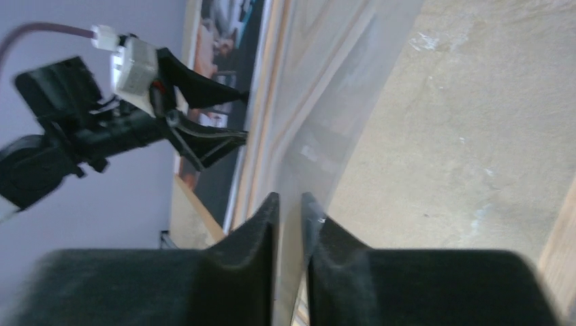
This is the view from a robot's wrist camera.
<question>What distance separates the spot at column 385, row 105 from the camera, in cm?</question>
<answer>24.9 cm</answer>
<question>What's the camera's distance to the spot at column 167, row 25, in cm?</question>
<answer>70.9 cm</answer>
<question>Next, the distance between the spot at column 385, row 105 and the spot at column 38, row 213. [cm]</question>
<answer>71.7 cm</answer>
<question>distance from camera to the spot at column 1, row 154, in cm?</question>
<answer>31.3 cm</answer>
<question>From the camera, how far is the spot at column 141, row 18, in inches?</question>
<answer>26.7 in</answer>
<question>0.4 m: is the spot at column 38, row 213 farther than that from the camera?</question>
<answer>yes</answer>
